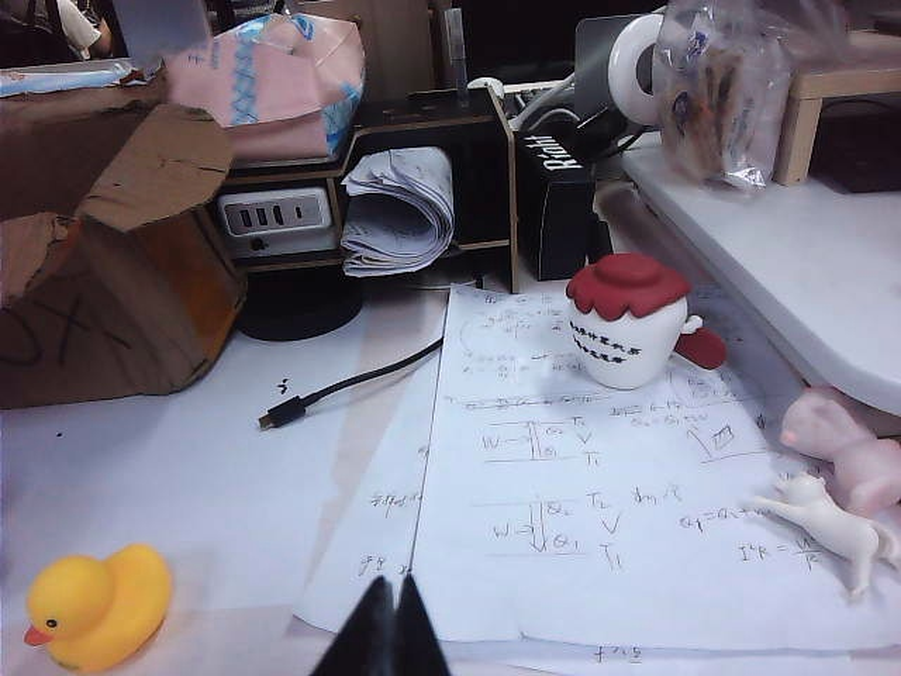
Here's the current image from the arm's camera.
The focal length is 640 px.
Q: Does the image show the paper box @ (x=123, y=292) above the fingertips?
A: yes
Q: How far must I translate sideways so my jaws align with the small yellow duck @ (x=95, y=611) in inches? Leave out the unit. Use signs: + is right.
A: -5.0
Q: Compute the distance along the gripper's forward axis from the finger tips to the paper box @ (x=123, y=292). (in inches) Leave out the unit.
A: 9.9
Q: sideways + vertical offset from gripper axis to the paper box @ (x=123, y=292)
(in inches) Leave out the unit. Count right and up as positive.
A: -7.2, -3.3
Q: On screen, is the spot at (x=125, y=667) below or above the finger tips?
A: below
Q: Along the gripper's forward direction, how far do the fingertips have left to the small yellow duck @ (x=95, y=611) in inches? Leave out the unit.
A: 3.3
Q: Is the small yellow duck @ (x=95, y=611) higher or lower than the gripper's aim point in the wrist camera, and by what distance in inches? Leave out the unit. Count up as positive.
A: -5.1
